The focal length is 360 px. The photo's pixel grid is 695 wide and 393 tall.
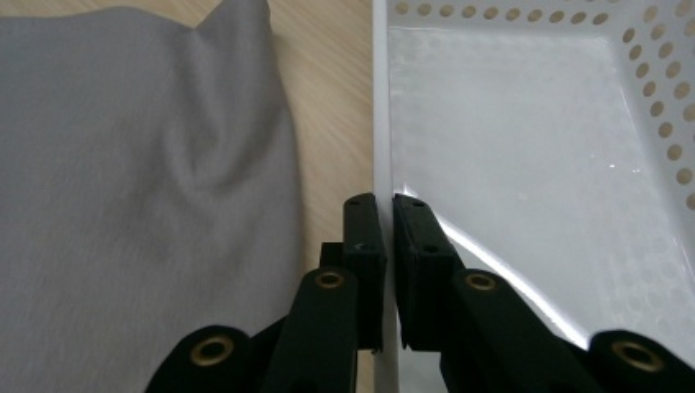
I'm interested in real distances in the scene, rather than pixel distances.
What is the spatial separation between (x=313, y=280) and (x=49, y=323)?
0.382 feet

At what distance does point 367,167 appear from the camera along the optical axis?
0.19 m

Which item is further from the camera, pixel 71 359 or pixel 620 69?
pixel 620 69

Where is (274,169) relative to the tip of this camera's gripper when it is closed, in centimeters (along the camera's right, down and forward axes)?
(-4.6, -2.0, 7.0)

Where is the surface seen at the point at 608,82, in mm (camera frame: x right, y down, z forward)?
(159, -69, 215)

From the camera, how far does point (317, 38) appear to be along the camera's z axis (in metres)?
0.23

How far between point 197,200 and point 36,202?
0.199 ft

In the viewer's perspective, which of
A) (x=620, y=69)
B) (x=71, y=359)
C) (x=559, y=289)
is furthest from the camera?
(x=620, y=69)

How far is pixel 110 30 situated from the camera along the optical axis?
200mm

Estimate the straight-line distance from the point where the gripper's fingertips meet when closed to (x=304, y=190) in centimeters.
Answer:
8.0

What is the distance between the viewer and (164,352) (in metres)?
0.13

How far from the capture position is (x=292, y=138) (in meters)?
0.19

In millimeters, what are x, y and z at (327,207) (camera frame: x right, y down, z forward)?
(-10, 6, 183)

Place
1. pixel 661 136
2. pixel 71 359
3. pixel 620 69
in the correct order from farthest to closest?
pixel 620 69
pixel 661 136
pixel 71 359

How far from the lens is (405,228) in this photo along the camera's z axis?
84 mm

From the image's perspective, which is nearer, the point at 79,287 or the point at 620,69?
the point at 79,287

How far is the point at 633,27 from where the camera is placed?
0.21 m

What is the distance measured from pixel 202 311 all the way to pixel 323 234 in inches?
2.51

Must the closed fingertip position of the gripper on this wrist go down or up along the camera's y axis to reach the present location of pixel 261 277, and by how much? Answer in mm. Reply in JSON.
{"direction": "down", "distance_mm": 29}

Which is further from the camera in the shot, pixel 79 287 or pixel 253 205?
pixel 253 205

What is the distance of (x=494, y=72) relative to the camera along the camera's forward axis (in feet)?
0.71

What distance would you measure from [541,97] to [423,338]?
190 millimetres

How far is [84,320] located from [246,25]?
156 millimetres

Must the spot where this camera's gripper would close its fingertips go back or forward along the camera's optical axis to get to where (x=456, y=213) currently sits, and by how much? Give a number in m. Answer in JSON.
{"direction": "forward", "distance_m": 0.071}

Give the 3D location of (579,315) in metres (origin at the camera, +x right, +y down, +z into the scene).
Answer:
(0.109, 0.056, 0.165)

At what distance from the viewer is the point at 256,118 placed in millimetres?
185

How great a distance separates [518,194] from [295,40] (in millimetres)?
163
